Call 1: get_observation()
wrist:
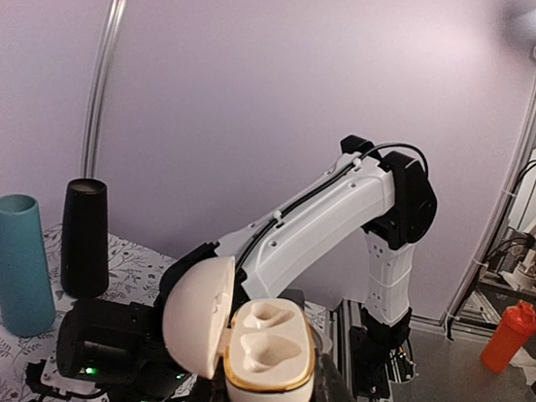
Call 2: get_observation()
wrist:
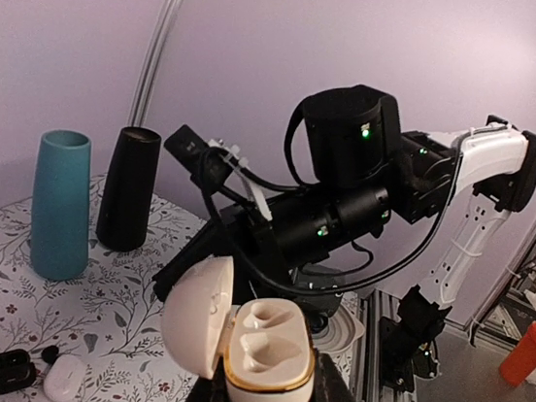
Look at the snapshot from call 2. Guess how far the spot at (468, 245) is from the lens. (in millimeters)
440 mm.
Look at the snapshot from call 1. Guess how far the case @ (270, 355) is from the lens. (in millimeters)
72 mm.
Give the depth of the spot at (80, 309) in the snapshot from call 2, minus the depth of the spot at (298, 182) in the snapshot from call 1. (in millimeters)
-320 mm.
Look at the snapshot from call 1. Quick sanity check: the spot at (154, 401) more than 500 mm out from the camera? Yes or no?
No.
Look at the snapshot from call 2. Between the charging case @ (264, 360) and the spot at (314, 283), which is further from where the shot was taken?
The spot at (314, 283).
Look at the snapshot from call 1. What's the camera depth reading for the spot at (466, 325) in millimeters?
766 mm.
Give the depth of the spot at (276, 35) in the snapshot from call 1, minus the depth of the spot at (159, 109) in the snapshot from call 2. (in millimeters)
-154 mm.
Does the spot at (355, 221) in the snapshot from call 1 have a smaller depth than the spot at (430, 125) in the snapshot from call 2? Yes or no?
Yes.
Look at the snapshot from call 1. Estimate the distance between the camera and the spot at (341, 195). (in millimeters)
298 mm.
